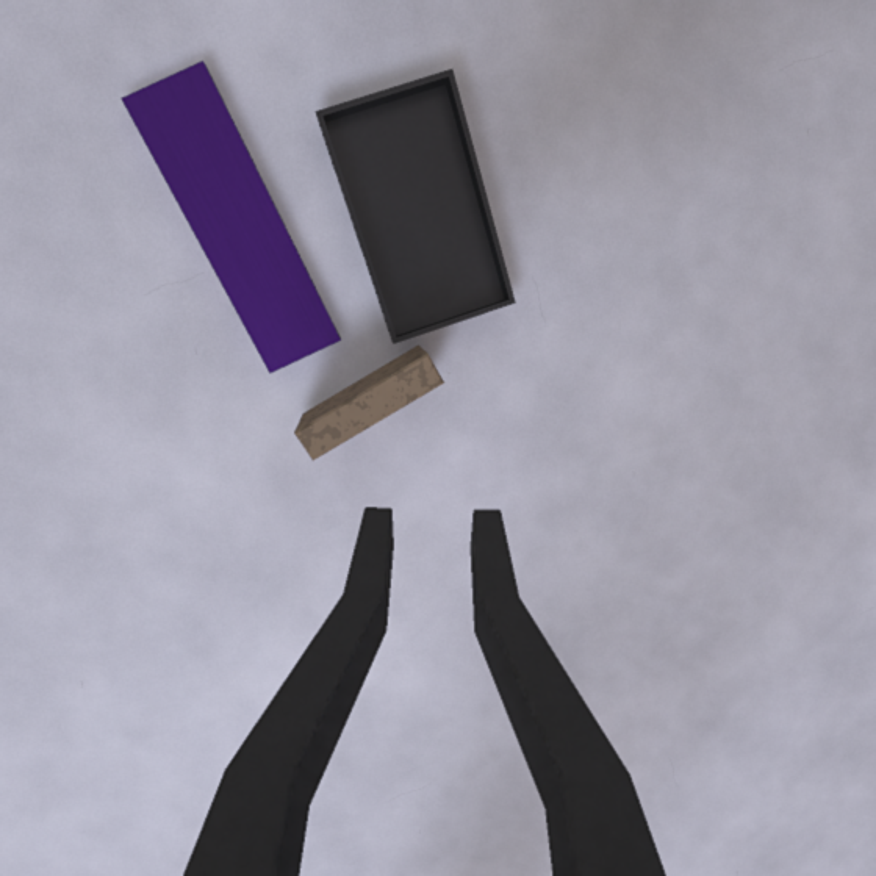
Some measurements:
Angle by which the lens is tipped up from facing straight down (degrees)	16 degrees
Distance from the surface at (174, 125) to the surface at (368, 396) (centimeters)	11.8 centimeters
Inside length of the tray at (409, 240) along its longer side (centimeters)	8.2 centimeters
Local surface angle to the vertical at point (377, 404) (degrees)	90 degrees
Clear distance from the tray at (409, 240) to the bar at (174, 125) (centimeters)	1.9 centimeters
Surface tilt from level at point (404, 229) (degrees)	0 degrees
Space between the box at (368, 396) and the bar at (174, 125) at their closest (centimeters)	1.8 centimeters
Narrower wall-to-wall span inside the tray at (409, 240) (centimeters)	4.7 centimeters
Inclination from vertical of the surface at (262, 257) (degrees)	90 degrees
